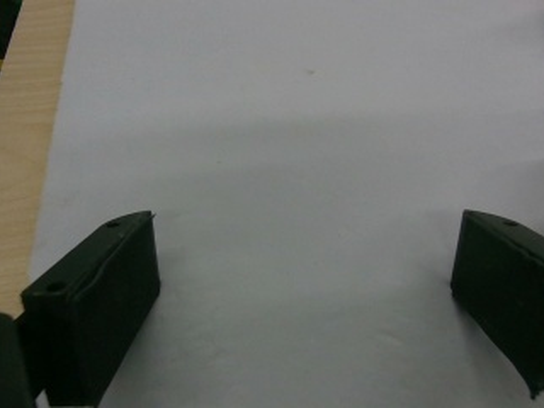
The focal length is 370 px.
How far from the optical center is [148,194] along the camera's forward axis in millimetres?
118

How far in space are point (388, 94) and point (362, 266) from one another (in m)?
0.075

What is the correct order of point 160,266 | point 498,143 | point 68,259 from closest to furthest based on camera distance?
point 68,259
point 160,266
point 498,143

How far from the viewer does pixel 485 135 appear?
128 millimetres

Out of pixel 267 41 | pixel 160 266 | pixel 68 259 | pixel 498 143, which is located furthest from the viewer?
pixel 267 41

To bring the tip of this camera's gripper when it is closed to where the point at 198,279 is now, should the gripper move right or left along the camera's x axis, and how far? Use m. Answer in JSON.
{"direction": "left", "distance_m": 0.029}

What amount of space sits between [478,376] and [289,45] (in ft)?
0.428

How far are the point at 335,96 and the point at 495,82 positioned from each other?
0.063m

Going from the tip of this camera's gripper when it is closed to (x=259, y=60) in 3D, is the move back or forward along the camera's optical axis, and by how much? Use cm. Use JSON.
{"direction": "forward", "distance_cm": 3.3}

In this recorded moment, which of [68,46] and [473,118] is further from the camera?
[68,46]

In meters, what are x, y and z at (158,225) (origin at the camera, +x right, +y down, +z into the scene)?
(-0.032, 0.006, 0.104)

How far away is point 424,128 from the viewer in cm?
11.7

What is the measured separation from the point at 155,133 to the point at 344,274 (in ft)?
0.268

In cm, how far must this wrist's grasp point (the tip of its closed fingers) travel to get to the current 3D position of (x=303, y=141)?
3.2

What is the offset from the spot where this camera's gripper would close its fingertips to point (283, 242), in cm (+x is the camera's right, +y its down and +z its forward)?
(-0.8, 0.2, -1.8)

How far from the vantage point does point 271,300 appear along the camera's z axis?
88mm

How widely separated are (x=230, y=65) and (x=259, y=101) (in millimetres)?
23

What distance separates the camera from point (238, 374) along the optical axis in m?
0.080

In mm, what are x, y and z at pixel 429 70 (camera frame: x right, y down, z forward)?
(62, -52, 143)

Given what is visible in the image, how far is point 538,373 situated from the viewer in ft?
0.215

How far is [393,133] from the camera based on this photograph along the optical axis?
0.117 m

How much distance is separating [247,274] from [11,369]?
5.1 cm

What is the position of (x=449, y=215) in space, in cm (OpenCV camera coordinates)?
(4.8, 0.3, 9.8)

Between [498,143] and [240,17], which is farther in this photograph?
[240,17]

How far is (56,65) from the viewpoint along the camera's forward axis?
6.66 inches

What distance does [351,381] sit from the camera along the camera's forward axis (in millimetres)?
79

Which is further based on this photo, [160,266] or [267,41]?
[267,41]
